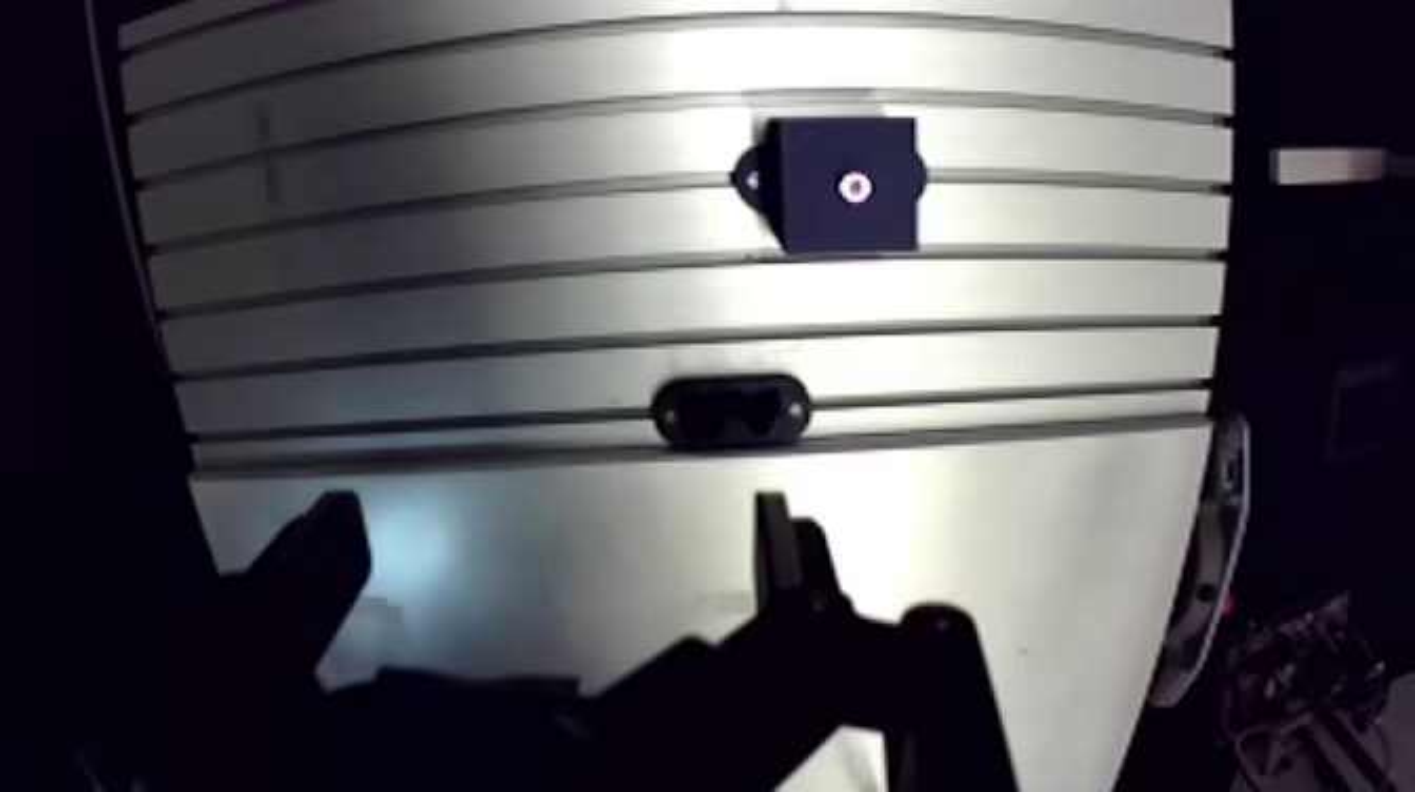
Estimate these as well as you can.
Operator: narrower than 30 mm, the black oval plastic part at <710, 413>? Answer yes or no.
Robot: No.
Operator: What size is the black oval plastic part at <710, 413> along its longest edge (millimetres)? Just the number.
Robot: 103
